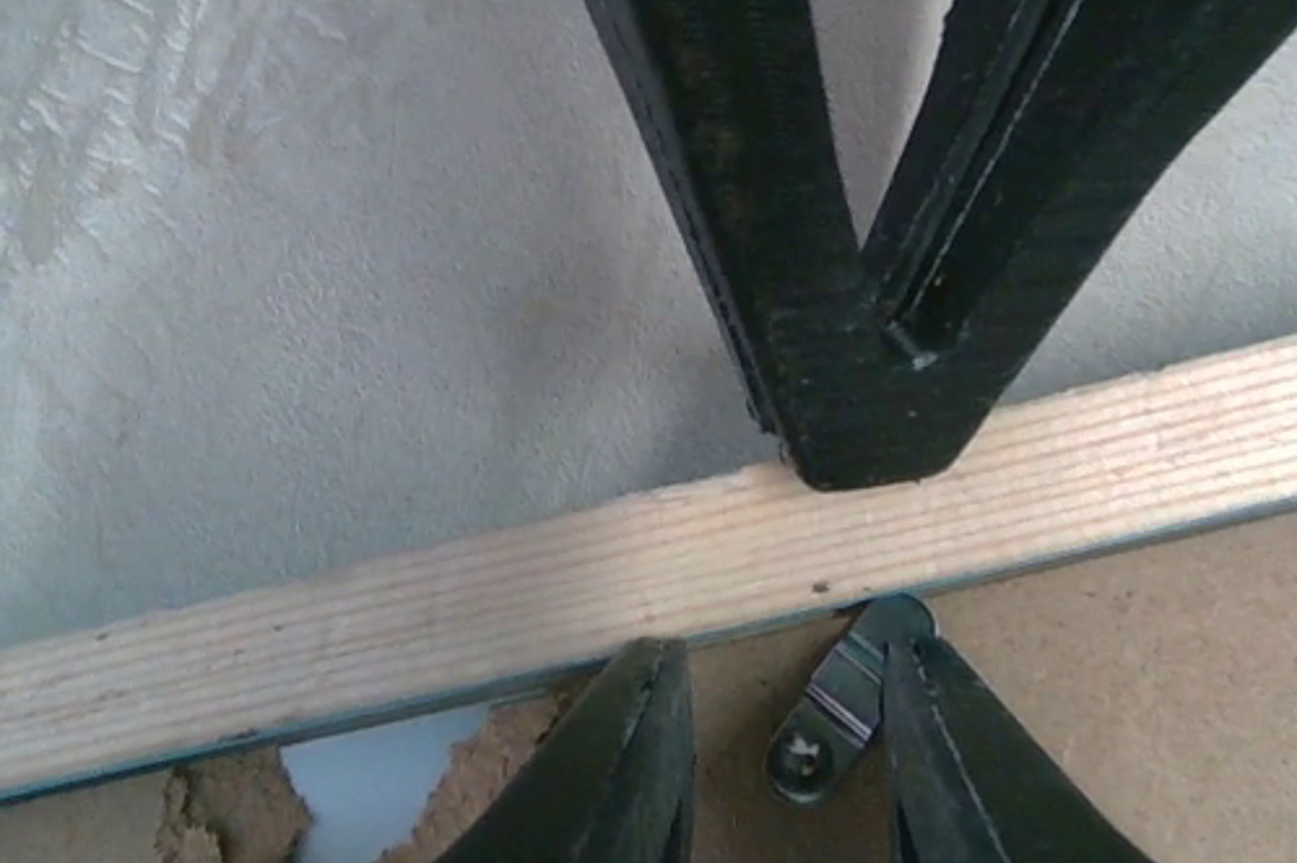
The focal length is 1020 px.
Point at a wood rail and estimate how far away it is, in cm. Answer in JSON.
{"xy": [461, 586], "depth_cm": 9.6}
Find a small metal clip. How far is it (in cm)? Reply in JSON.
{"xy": [835, 713], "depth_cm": 9.6}
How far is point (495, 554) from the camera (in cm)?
9.7
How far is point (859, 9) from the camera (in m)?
0.129
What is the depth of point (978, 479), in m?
0.093
